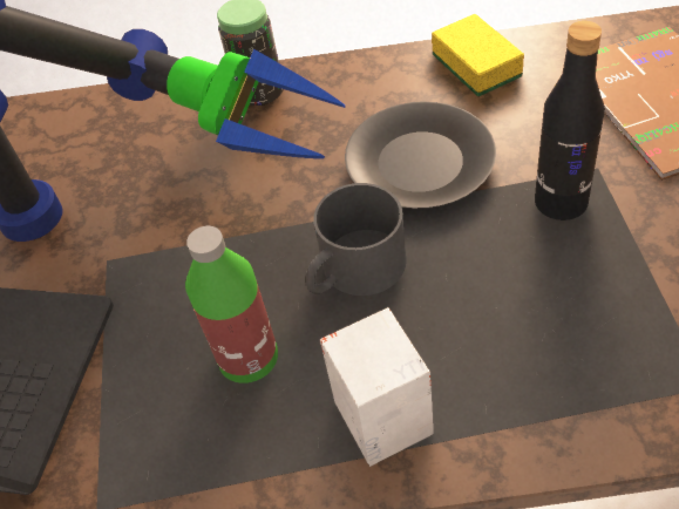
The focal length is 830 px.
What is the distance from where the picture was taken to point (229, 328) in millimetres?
750

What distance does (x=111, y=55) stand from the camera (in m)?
0.901

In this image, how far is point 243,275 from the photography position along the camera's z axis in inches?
28.69

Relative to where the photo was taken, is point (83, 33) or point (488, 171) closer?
point (83, 33)

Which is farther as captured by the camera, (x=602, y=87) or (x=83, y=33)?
(x=602, y=87)

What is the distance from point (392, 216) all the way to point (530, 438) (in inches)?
10.78

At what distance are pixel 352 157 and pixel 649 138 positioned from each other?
351mm

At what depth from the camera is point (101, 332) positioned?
2.883 ft

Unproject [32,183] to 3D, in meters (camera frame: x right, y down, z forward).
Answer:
(-0.351, -0.081, 0.959)

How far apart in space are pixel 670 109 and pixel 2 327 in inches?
31.59

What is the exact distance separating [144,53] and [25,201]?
0.709 ft

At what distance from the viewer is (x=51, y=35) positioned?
832 millimetres

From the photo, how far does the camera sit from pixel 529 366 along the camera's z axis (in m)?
0.798

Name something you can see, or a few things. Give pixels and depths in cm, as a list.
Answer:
- book (666, 101): 99.3 cm
- plate (421, 153): 99.3 cm
- box (379, 385): 67.6 cm

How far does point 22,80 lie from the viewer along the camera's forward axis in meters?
2.318

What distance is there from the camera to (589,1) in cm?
226.9

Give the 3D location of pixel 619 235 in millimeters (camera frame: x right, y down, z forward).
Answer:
(305, -21, 886)
